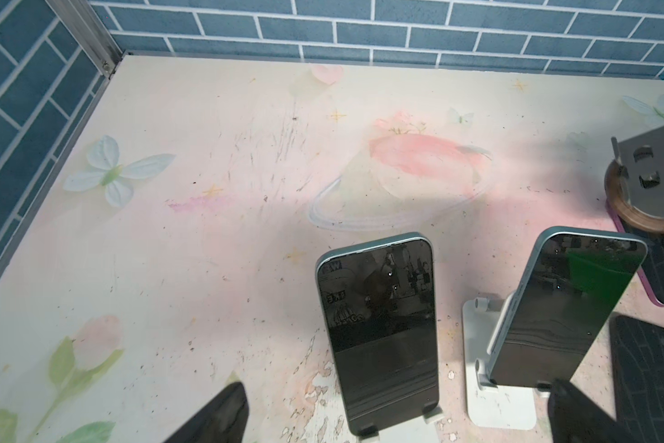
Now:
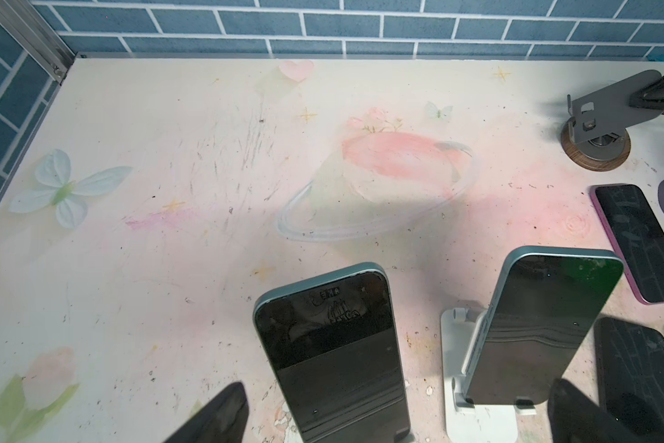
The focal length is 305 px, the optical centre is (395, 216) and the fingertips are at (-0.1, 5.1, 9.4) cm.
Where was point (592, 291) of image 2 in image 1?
[615, 273]
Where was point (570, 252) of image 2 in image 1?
[597, 233]
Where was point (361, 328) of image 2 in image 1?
[405, 297]
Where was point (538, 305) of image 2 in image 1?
[559, 297]
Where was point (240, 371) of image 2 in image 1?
[273, 346]
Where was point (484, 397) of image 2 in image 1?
[506, 380]
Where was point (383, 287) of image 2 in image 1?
[428, 256]
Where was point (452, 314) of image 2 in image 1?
[474, 303]
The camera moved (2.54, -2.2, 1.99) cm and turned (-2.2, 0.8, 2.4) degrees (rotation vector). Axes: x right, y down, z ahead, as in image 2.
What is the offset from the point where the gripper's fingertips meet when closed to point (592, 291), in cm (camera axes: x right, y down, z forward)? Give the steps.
In image 1: (615, 273)
Lens distortion: small
Without the rotation = (615, 273) rotated by (2.2, -0.8, -2.4) degrees = (609, 251)
Parallax in y = 251 - 291 = -40 px
Pixels from centre = 251 - 216 = 35 px
Depth = (focal length × move down - pixels from centre × move ahead) / parallax = (305 × (-2.2) - 35 × 1.99) / (-40) = (-671 - 69.65) / (-40) = -740.65 / (-40) = 18.5 cm
Right of the camera ≈ 12.0 cm
Down from the camera ≈ 4.2 cm
From the fingertips = (right, down, depth) - fingertips = (12.0, 4.2, 18.5) - (-0.1, 5.1, 9.4) = (12.1, -0.9, 9.1) cm
Between the fingers? no
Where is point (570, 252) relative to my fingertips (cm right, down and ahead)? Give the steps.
In image 1: (597, 233)
Lens distortion: small
Without the rotation = (597, 233) rotated by (2.2, -0.8, -2.4) degrees = (591, 213)
Parallax in y = 213 - 252 = -39 px
Pixels from centre = 213 - 216 = -3 px
Depth = (focal length × move down - pixels from centre × move ahead) / parallax = (305 × (-2.2) - (-3) × 1.99) / (-39) = (-671 - (-5.97)) / (-39) = -665.03 / (-39) = 17.1 cm
Right of the camera = (x - centre x) × depth / focal length = (570 - 395) × 17.1 / 305 = 9.8 cm
Down from the camera = (y - centre y) × depth / focal length = (252 - 216) × 17.1 / 305 = 2.0 cm
From the fingertips = (right, down, depth) - fingertips = (9.8, 2.0, 17.1) - (-0.1, 5.1, 9.4) = (9.9, -3.1, 7.7) cm
Between the fingers? no
